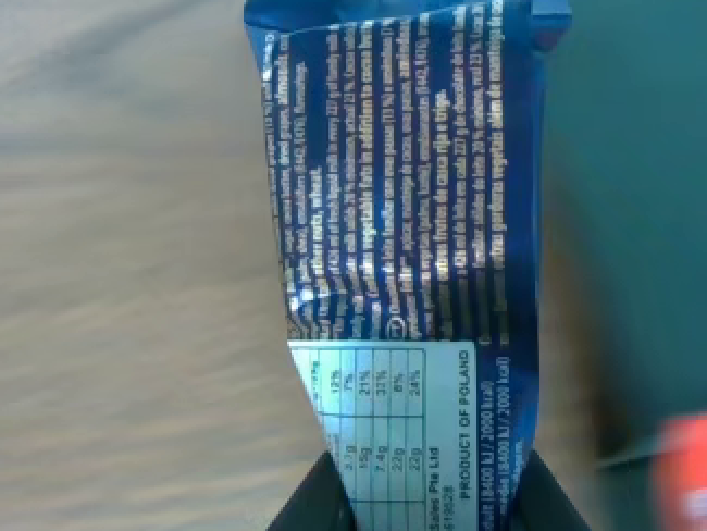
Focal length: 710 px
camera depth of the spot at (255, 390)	272 millimeters
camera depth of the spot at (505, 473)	76 millimeters
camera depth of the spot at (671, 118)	295 millimeters
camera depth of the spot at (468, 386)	76 millimeters
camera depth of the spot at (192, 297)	285 millimeters
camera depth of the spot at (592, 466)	255 millimeters
